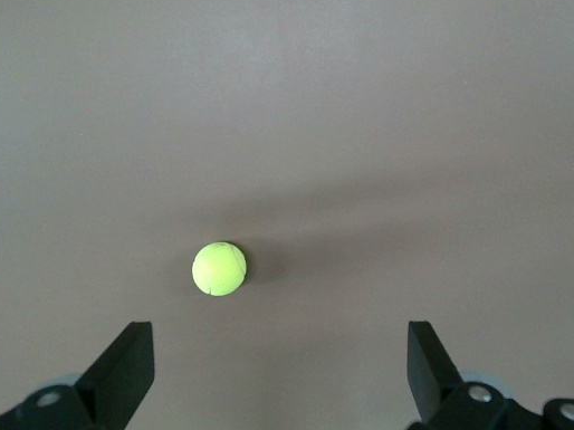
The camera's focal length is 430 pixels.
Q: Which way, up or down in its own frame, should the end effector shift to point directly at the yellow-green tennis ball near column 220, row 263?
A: The gripper should go down.
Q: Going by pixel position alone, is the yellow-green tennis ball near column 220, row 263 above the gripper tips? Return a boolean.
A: True.
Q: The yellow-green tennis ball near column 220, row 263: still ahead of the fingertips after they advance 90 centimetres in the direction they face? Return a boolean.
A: false
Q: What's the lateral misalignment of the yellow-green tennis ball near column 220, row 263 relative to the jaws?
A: Maybe 9.9 centimetres to the left.
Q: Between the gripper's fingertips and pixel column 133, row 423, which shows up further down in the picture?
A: In the picture, pixel column 133, row 423 appears further down.
